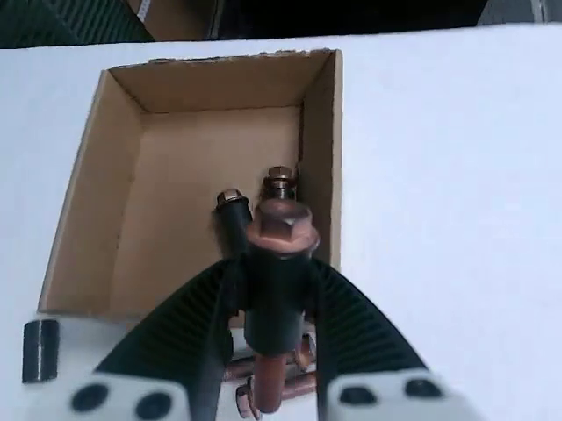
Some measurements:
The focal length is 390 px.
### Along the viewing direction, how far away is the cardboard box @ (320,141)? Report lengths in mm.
It's roughly 227 mm from the lens.

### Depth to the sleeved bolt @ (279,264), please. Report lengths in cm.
The camera is 11.2 cm from the sleeved bolt @ (279,264).

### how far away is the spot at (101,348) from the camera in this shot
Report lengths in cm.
Close to 24.4 cm.

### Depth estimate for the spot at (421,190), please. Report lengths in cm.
24.7 cm from the camera.

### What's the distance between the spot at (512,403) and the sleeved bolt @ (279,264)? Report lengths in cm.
That's roughly 15.7 cm.

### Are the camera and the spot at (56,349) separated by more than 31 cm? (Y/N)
N.

